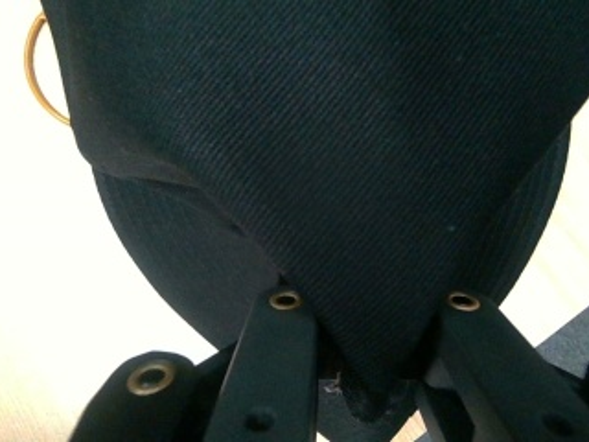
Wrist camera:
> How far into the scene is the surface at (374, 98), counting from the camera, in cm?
6.9 cm
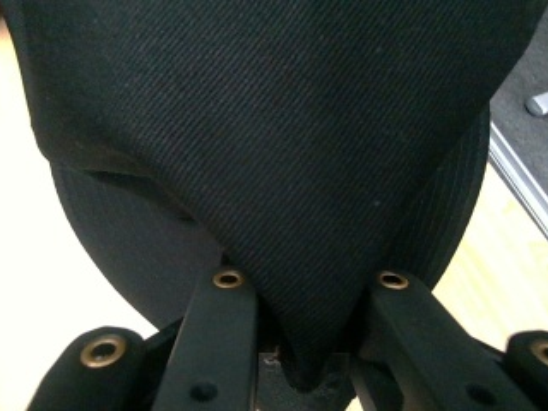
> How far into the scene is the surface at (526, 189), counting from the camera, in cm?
124.2 cm
